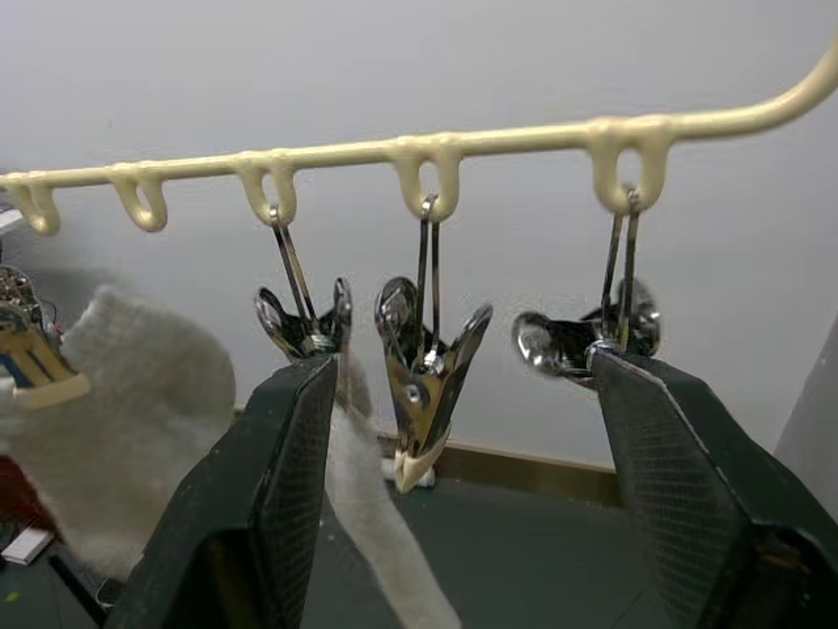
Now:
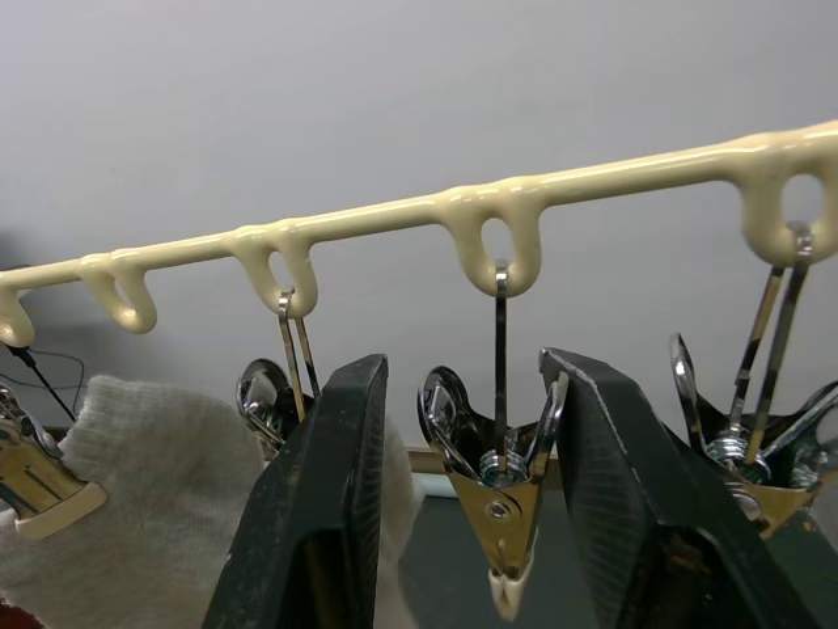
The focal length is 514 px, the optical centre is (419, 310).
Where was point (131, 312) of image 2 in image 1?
moved
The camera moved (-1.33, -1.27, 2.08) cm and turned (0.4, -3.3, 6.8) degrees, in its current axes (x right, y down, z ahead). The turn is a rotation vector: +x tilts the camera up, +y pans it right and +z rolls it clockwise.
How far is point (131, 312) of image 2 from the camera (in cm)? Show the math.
Match in image 1: it moved, so can't triangulate
Depth ~ 12.2 cm
